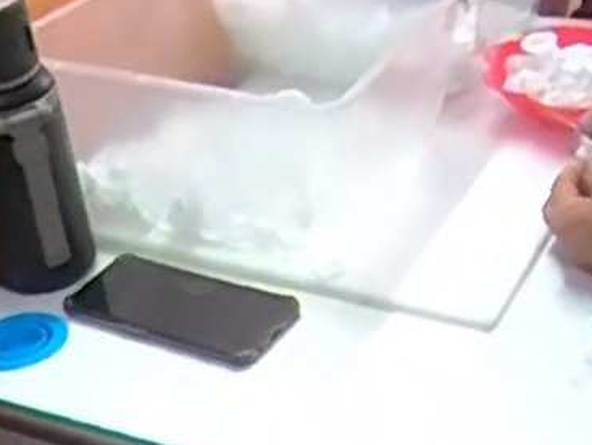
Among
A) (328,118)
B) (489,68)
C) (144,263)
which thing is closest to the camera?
(328,118)

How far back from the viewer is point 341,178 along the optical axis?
32.05 inches

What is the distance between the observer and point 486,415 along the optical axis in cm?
81.0

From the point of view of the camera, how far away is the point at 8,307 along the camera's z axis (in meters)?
0.824

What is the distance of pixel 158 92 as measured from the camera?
78.7 centimetres

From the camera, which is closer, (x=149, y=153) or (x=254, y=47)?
(x=149, y=153)

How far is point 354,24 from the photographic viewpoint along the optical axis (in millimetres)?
989

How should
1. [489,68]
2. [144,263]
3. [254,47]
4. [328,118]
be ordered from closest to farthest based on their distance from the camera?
[328,118] < [144,263] < [489,68] < [254,47]

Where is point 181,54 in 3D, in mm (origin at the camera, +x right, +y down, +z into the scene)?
(-107, -158, 1059)

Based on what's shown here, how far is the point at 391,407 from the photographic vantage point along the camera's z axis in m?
0.857

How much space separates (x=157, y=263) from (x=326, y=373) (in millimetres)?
156

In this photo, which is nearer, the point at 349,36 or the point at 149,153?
the point at 149,153

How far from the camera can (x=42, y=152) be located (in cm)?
76.7

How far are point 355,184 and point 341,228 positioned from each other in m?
0.037

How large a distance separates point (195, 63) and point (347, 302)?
14.63 inches

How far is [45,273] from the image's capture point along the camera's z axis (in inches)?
32.01

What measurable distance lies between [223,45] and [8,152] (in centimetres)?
32.8

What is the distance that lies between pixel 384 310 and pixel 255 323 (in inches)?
3.83

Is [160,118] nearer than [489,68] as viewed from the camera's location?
Yes

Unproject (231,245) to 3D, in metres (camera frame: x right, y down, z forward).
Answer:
(-0.049, 0.018, 0.838)

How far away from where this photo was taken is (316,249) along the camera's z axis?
2.660ft

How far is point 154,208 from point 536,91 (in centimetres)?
33.9

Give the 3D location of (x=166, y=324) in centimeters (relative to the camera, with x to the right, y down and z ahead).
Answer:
(-9.9, 7.9, 85.0)
